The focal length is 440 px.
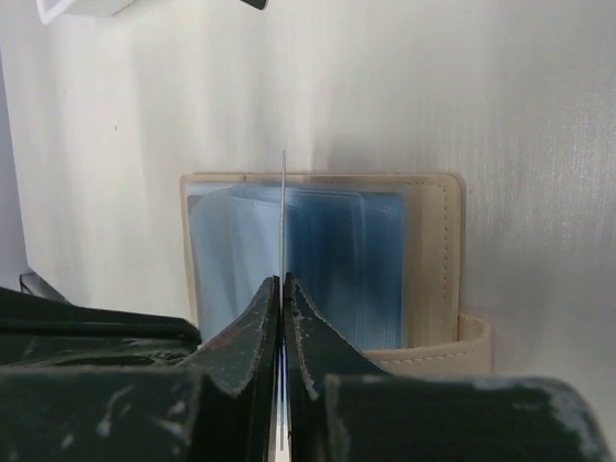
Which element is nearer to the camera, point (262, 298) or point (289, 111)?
point (262, 298)

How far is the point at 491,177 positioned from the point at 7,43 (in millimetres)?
668

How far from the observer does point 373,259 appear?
147mm

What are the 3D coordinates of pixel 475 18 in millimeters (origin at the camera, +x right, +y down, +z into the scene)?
(45, -57, 115)

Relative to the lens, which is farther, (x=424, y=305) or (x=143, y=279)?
(x=143, y=279)

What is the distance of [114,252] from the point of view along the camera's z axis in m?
0.347

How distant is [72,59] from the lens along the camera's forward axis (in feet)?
1.199

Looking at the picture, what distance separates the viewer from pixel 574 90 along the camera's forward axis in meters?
0.101

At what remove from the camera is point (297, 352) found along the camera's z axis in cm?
8.4

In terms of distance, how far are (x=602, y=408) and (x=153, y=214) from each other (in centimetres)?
25.1

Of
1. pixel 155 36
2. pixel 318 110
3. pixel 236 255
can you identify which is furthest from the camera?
pixel 155 36

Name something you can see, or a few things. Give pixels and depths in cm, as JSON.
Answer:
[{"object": "holder", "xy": [433, 246], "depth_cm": 13.2}]

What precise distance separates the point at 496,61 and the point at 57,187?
467 mm

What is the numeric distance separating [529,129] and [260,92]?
112 mm

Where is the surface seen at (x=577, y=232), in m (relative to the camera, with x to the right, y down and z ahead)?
(0.064, 0.000, 0.105)

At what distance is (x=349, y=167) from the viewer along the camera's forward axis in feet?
0.506

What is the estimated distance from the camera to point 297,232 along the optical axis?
0.540 ft

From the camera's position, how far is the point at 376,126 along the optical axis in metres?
0.144
